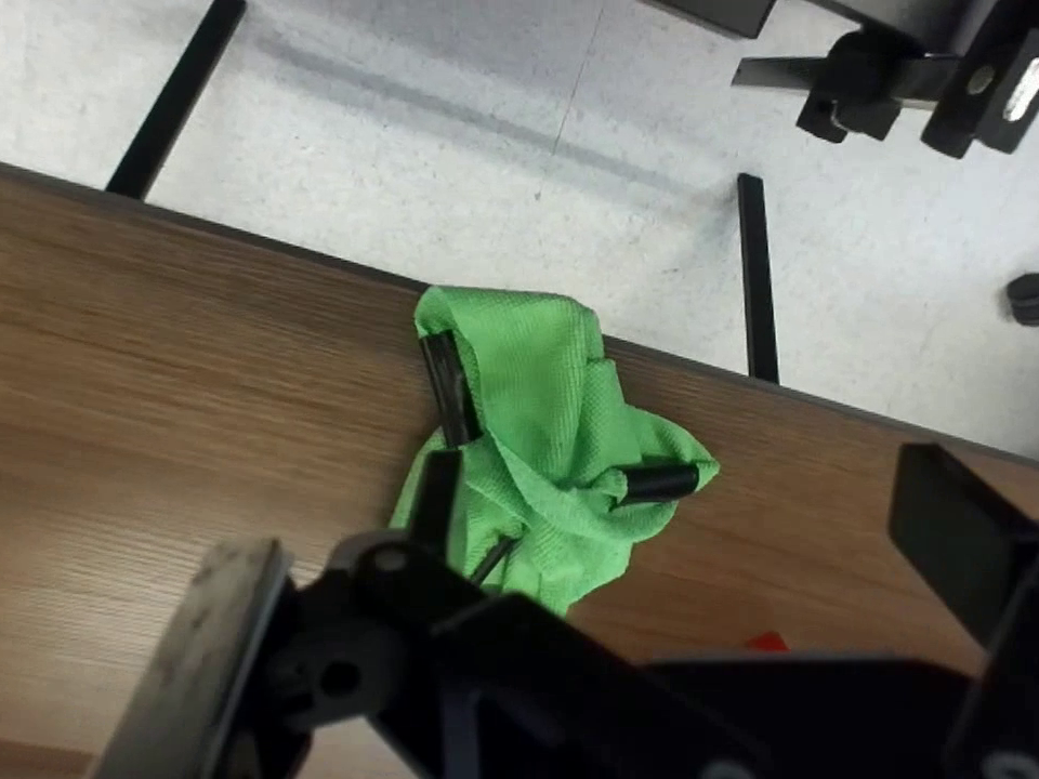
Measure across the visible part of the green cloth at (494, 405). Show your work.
Actual size: about 15.3 cm
Edges: (416, 310), (626, 566)
Size in the image = sqrt((626 - 416)^2 + (566 - 310)^2) = 331 px
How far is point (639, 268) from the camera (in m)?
1.119
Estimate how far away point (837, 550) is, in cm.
41.0
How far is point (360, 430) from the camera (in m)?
0.359
